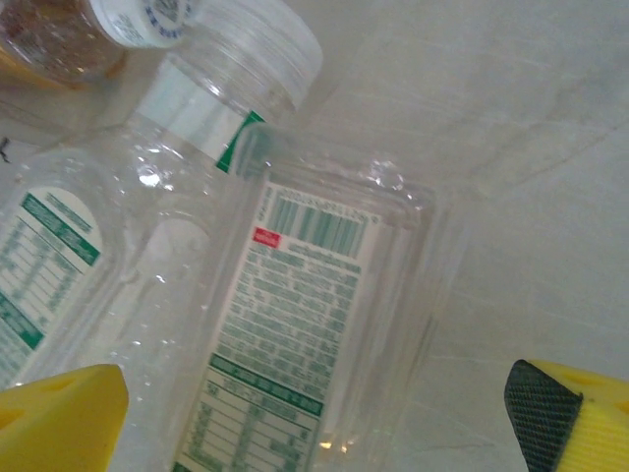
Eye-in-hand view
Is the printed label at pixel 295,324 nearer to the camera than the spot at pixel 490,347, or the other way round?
printed label at pixel 295,324
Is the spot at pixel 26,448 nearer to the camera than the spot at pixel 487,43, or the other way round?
spot at pixel 26,448
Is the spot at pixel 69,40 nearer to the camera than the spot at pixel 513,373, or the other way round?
spot at pixel 513,373
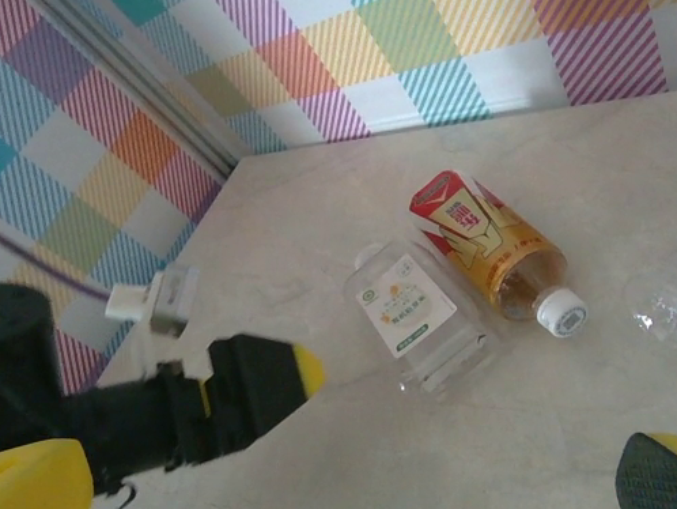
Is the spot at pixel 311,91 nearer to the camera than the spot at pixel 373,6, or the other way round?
spot at pixel 373,6
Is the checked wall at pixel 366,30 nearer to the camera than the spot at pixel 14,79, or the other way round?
checked wall at pixel 366,30
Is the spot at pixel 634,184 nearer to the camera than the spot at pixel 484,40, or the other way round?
spot at pixel 634,184
